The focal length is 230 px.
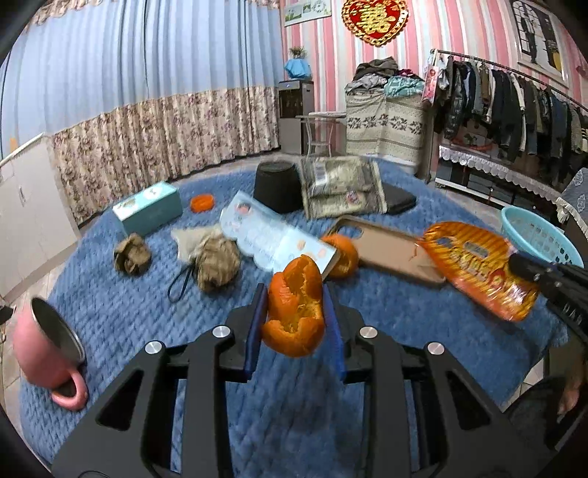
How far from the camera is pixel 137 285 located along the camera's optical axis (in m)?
0.21

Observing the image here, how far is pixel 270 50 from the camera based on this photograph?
232.2cm

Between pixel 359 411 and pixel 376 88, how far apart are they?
2.25 meters

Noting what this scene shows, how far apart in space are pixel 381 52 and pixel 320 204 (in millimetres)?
2629

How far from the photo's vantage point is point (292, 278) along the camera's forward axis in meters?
0.11

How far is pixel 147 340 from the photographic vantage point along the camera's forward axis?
0.15 metres

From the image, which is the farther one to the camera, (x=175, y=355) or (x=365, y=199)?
(x=365, y=199)

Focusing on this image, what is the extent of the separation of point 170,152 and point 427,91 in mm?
2532

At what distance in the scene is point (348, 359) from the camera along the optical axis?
64 mm

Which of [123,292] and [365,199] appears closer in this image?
[123,292]

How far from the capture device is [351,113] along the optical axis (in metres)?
1.99

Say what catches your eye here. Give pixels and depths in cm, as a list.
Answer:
- blue quilt (147, 313): 17.8 cm

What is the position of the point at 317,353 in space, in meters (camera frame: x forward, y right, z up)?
(0.152, 0.018, -0.088)

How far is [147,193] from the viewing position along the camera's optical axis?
32.3 cm

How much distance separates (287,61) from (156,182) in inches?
86.61

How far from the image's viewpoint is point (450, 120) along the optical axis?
1345 millimetres

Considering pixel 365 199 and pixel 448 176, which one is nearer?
pixel 365 199

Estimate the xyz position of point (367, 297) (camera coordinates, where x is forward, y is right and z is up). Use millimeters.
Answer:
(193, 67, -58)
